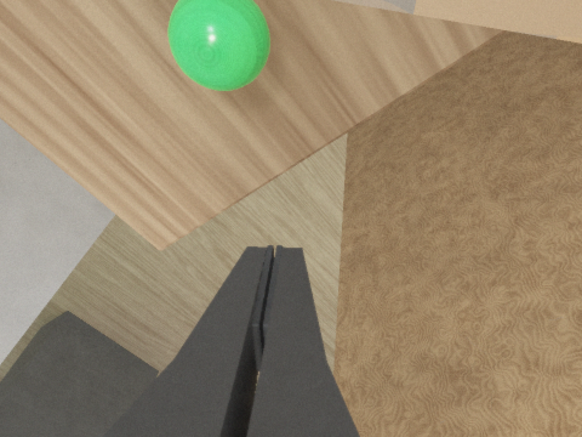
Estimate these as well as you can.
what sideways move puts the gripper in line with the ball at (220, 41), in inches?
left by 1.0 in
the spot at (521, 287) or the spot at (427, 43) closer to fingers
the spot at (427, 43)
Along the approach vector, what's the offset from the TCP to the ball at (220, 41), in inches?
2.6 in
